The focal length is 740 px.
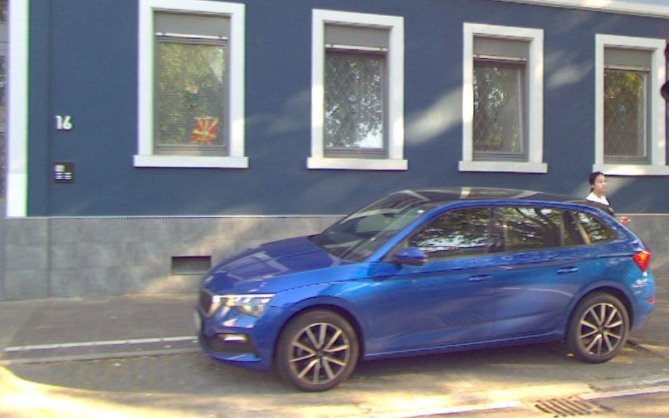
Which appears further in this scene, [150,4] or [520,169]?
[520,169]

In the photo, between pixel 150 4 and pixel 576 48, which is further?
pixel 576 48

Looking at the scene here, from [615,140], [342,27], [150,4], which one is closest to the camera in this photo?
[150,4]

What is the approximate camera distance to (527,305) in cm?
645

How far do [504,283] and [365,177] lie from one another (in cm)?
442

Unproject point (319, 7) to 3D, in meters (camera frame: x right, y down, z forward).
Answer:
(-0.20, -2.68, 10.25)

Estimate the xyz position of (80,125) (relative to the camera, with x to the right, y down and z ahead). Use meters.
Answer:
(-3.13, -1.01, 9.61)

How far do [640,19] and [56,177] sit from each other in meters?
8.91

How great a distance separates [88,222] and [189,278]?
1392 millimetres

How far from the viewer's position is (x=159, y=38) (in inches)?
393

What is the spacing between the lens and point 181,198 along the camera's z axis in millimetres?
9947

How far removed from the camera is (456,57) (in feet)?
35.1

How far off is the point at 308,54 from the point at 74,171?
333cm

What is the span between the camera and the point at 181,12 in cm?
994

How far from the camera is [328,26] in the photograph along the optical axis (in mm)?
10399

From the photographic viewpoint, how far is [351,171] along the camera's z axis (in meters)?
10.4

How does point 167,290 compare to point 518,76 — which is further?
point 518,76

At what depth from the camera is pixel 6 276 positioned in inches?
370

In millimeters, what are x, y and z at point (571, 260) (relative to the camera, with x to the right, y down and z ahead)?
(2135, 442, 6512)

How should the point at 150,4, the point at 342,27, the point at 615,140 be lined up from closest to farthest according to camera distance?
the point at 150,4
the point at 342,27
the point at 615,140

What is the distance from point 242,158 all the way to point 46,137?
2377 mm

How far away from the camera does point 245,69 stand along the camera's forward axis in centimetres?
1004

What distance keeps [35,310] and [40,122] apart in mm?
2302
